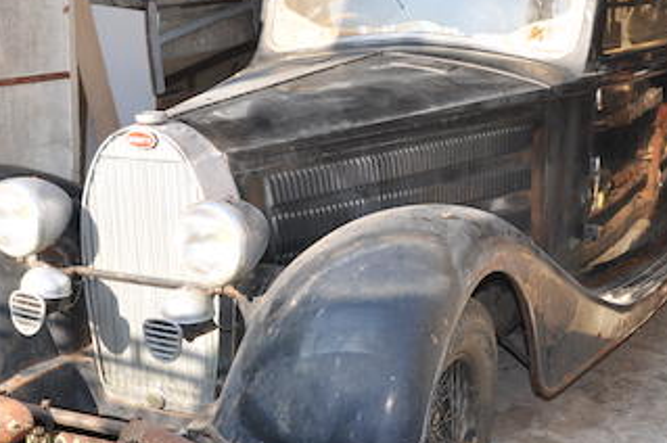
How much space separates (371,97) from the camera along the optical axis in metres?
3.62

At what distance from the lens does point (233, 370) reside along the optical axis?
268 cm

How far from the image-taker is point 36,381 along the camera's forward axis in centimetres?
318

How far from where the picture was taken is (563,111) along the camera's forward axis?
417 cm

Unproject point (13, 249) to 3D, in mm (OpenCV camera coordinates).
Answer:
(-928, 82, 3176)

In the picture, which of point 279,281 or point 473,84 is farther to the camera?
point 473,84

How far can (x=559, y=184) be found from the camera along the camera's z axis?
4.26m

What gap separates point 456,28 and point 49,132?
74.4 inches

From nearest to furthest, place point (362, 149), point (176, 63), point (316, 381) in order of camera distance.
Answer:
point (316, 381) < point (362, 149) < point (176, 63)

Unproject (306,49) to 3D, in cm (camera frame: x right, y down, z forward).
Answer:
(-11, -69, 446)

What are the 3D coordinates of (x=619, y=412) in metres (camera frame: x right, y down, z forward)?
(1.11, 0.74, 4.27)

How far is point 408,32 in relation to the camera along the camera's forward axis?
14.2 feet

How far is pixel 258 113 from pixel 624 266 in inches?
85.5

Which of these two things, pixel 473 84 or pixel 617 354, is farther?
pixel 617 354

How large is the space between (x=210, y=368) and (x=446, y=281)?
77 cm

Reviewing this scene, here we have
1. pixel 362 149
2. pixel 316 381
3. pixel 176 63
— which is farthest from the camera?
pixel 176 63

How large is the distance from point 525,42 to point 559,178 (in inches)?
20.9

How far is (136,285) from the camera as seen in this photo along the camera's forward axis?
10.3ft

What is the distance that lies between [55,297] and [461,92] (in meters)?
1.55

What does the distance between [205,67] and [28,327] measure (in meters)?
3.86

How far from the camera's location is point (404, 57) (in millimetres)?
4159

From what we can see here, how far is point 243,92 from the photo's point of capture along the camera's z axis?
11.9 ft

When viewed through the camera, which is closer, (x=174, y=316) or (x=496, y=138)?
(x=174, y=316)
